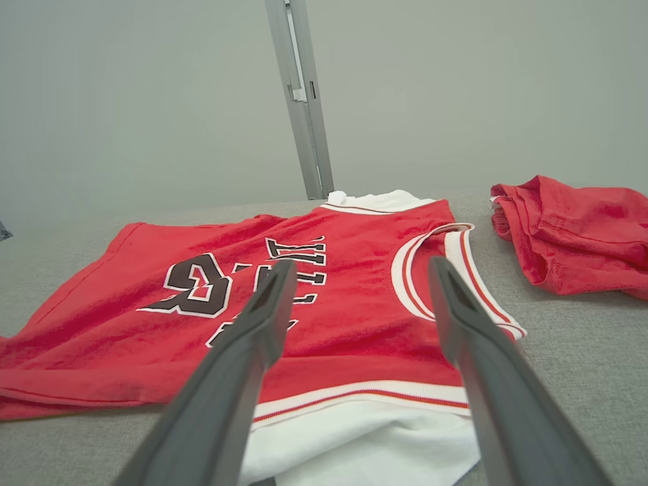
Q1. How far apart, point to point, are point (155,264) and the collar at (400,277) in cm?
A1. about 26.3 cm

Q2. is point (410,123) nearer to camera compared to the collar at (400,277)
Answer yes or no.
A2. no

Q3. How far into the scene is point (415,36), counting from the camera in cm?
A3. about 64.7 cm

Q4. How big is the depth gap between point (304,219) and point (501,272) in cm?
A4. about 11.1 cm

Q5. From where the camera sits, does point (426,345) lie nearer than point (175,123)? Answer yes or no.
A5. yes

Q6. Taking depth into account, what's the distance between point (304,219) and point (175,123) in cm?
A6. about 59.5 cm

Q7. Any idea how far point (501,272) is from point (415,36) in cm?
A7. about 57.3 cm

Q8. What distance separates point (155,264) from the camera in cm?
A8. about 37.3 cm

